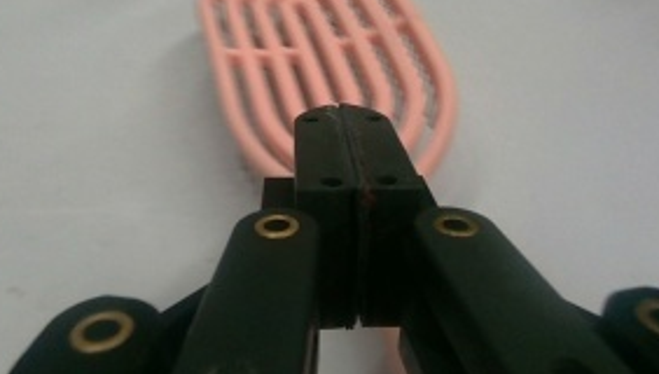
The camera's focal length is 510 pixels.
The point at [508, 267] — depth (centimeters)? I'd say 7.2 cm.
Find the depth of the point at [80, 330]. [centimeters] Maybe 6.1 cm.
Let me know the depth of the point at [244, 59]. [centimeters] I'd say 16.3 cm.
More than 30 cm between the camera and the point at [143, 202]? No.
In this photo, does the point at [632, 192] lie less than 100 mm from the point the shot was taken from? No.
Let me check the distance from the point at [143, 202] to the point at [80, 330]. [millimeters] roughly 109 mm
